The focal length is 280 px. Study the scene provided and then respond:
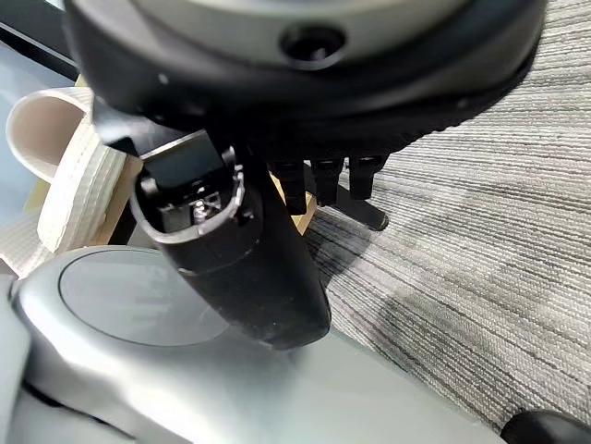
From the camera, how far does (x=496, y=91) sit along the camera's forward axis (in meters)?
0.050

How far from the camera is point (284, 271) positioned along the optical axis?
7.3cm

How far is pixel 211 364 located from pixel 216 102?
0.085 m

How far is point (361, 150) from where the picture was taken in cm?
6.8

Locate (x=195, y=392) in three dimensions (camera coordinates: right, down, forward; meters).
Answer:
(-0.032, 0.052, 0.089)

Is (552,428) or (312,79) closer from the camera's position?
(312,79)

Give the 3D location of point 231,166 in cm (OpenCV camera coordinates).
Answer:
(-1.3, -1.3, 5.8)

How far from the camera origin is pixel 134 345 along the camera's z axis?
93mm

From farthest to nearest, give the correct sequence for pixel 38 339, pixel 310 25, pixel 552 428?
pixel 552 428 → pixel 38 339 → pixel 310 25

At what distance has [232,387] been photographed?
0.095 meters

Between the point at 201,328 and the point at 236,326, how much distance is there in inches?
1.30

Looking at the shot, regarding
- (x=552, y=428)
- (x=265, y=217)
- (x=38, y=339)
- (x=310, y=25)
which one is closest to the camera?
(x=310, y=25)

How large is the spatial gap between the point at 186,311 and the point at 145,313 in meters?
0.015

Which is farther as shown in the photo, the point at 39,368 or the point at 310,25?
the point at 39,368

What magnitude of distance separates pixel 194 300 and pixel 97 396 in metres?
0.043

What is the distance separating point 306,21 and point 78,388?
11.4 centimetres

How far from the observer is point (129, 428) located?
8.5 cm

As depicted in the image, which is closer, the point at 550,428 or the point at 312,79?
the point at 312,79

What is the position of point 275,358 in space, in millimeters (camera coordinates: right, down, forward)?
(-8, 50, 110)

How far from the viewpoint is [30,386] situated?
0.269 ft

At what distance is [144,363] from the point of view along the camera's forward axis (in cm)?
9.0

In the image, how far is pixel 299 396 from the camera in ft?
0.343

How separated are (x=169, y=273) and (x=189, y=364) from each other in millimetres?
46
